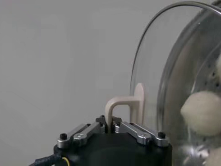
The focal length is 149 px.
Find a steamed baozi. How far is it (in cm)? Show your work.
Pixel: (203, 112)
Edge pixels: (193, 130), (218, 95)
Apparent size = sqrt((218 - 193)^2 + (130 - 95)^2) = 43 px
Real size: about 7.6 cm
Depth = focal length * real size / apparent size = 149 * 7.6 / 43 = 26.3 cm
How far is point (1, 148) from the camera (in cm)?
57.7
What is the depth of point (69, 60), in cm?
53.1
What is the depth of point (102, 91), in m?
0.530
